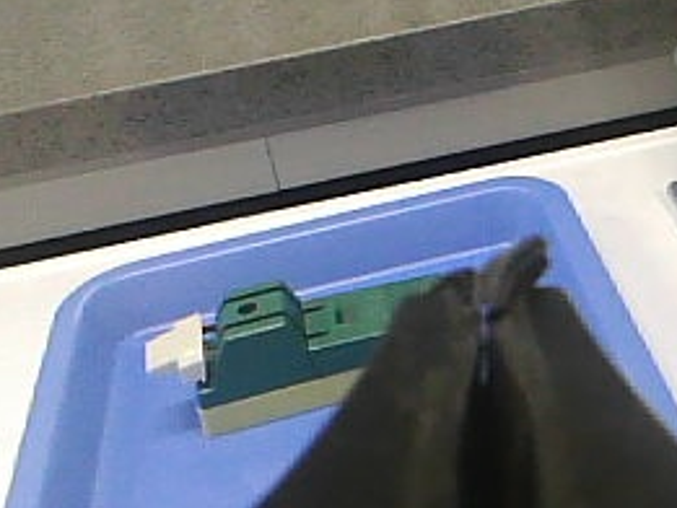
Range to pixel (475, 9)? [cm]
About 72.6cm
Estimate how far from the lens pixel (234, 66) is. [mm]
About 726mm
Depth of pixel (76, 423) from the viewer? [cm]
About 59.3cm
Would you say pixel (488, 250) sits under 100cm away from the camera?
Yes
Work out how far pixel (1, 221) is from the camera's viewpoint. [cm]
About 77.3cm
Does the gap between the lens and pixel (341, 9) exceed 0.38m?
Yes
